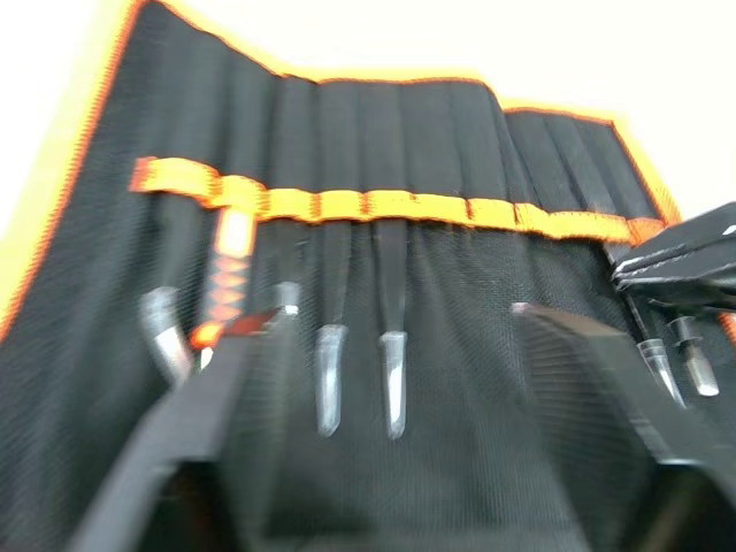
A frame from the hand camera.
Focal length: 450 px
Q1. Based on this photo, what's the distance between the spot at <503, 108> and the spot at <442, 83> (inches)? Reply in plain English.
A1. Looks like 1.2 inches.

Q2. Can you measure the spot at <245, 148> to the spot at <161, 301> (inches)? Reply in plain English.
A2. Approximately 2.6 inches.

Q3. Report the point-to-point distance between the spot at <212, 274> and the spot at <564, 484>. [inches] Reply in plain English.
A3. 4.1 inches or so.

Q4. Estimate the camera's range to the spot at <442, 83>. [inches] Reply in plain English.
A4. About 8.2 inches from the camera.

Q5. how much deeper in the frame is the spot at <245, 148> than the spot at <564, 484>
[inches] Reply in plain English.
A5. Roughly 2.9 inches farther from the camera.

Q6. Camera-to-spot at <503, 108> range (inches)? Reply in plain English.
A6. Looks like 8.2 inches.

